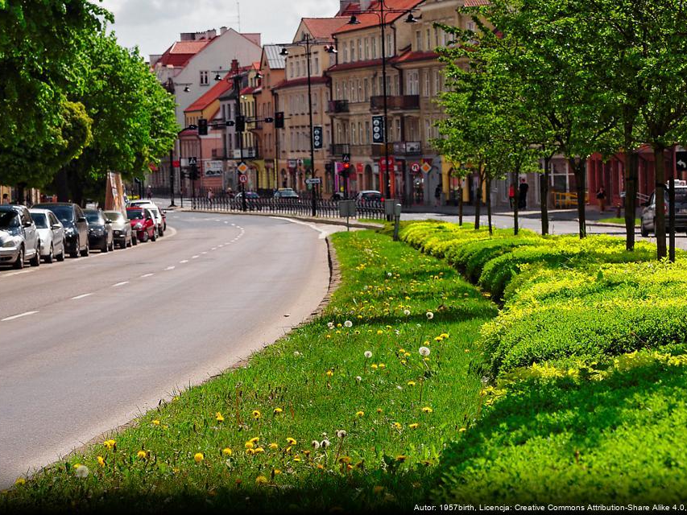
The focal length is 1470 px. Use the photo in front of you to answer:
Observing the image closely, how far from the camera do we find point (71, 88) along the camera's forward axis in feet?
121

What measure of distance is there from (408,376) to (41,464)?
3.37 m

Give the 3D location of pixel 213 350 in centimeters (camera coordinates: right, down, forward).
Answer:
(-142, 102, 1610)

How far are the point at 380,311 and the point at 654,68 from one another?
15.7 feet

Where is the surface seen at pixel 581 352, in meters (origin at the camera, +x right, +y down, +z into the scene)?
(1.51, 0.60, 9.31)

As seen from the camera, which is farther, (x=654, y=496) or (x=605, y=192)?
(x=605, y=192)

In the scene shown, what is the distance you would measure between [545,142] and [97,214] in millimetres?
29932

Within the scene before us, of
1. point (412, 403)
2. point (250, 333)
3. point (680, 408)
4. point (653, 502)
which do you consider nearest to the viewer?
point (653, 502)

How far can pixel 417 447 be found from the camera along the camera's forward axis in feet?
27.4

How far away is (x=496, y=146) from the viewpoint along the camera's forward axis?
30370 mm

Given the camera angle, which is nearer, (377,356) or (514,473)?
(514,473)

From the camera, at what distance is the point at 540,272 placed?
16.3 m

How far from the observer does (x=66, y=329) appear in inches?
762

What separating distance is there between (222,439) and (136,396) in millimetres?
3443

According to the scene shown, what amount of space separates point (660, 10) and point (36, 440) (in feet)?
37.5

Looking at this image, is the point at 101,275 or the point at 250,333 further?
the point at 101,275

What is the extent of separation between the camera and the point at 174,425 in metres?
9.77

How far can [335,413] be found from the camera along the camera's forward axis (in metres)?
9.88

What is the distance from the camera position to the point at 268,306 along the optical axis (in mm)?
23212

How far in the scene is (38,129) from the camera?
1466 inches

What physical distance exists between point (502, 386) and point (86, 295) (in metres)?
19.4

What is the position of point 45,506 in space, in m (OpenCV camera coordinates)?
(-1.46, 1.22, 7.20)

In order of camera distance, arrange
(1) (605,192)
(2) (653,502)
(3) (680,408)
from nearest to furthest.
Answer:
(2) (653,502) → (3) (680,408) → (1) (605,192)
